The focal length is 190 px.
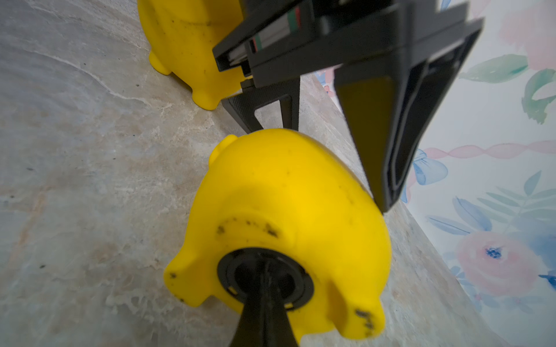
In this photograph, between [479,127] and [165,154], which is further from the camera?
[479,127]

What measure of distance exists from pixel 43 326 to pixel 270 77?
140mm

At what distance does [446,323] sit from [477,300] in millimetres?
263

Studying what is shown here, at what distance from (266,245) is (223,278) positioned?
3.4 centimetres

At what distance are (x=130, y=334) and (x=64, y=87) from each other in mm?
150

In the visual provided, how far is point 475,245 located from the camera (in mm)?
453

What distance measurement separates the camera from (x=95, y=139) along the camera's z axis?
0.128 metres

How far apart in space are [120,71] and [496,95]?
0.624 m

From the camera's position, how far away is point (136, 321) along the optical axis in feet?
0.332

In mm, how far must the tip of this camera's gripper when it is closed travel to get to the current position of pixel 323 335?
117

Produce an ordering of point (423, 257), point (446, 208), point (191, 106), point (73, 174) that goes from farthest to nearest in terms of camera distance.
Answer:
point (446, 208) → point (423, 257) → point (191, 106) → point (73, 174)

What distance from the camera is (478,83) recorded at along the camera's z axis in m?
0.395

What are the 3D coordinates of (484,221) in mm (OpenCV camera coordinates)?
(490, 100, 434)

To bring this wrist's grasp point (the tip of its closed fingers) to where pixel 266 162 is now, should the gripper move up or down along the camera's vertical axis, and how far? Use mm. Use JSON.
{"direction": "up", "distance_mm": 55}

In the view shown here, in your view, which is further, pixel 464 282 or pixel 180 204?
pixel 464 282

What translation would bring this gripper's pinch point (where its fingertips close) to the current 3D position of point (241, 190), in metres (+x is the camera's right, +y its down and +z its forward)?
(-0.010, -0.044, -0.020)

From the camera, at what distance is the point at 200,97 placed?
0.195 meters

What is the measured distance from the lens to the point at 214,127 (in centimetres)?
20.1

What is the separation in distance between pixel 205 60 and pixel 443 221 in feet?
2.008

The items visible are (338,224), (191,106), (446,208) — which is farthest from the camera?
(446,208)

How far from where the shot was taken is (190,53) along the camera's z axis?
0.533ft

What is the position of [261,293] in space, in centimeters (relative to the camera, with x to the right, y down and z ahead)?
(-0.2, 4.5, 7.8)

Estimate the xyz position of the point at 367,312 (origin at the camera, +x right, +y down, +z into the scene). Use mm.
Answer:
(37, 47, 71)

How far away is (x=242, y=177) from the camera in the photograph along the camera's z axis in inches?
3.05

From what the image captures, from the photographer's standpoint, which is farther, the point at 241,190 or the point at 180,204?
the point at 180,204

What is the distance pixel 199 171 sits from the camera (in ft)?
0.543

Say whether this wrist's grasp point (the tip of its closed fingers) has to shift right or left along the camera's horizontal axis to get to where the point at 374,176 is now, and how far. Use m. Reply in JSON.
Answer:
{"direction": "right", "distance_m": 0.047}
